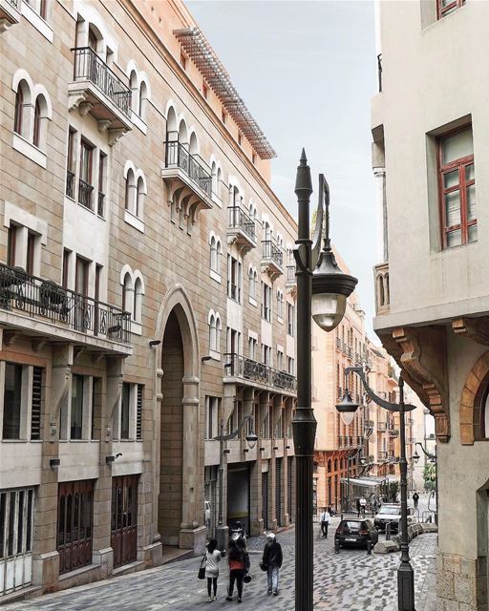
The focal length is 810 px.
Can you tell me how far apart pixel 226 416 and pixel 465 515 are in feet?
75.2

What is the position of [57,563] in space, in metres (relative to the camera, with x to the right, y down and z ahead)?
(-4.62, 6.39, 20.03)

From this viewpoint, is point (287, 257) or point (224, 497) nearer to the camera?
point (224, 497)

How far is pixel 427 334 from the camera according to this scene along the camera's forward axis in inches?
514

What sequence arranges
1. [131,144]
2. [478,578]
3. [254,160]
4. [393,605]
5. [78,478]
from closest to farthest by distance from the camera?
[478,578], [393,605], [78,478], [131,144], [254,160]

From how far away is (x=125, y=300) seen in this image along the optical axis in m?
25.7

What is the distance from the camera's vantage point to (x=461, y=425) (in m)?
13.2

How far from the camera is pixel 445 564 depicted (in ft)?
43.5

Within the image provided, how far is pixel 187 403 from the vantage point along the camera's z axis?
31.6m

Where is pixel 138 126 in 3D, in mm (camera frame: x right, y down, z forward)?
(-3516, -5966, 26984)

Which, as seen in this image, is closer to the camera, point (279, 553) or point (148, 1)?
point (279, 553)

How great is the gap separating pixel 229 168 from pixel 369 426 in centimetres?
4705

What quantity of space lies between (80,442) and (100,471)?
1.55m

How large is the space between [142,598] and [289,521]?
2990 centimetres

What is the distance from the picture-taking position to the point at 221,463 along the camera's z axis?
101ft

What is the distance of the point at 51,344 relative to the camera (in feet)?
65.7

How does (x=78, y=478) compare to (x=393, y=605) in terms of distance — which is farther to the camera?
(x=78, y=478)

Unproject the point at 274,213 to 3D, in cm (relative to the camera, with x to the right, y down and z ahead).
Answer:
(181, -555, 4875)

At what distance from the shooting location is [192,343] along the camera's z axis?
32.0 m

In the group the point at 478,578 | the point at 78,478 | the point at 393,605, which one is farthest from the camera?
the point at 78,478

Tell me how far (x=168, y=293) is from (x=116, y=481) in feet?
24.6

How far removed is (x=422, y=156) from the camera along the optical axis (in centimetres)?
1325

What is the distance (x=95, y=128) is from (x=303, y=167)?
1732 centimetres
